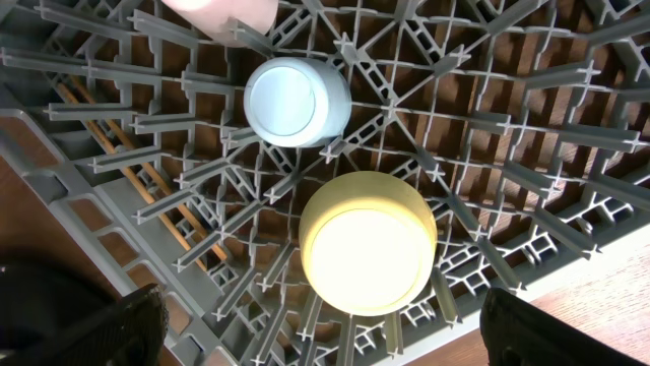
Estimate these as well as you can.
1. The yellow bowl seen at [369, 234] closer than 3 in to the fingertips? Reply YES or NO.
NO
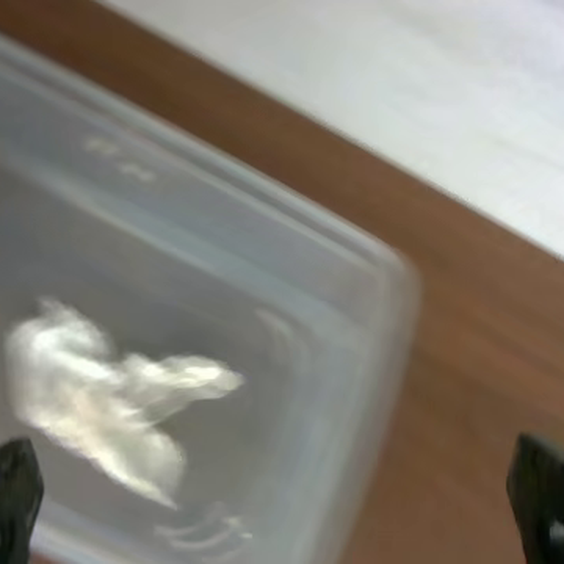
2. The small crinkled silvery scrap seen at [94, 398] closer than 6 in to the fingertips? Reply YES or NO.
NO
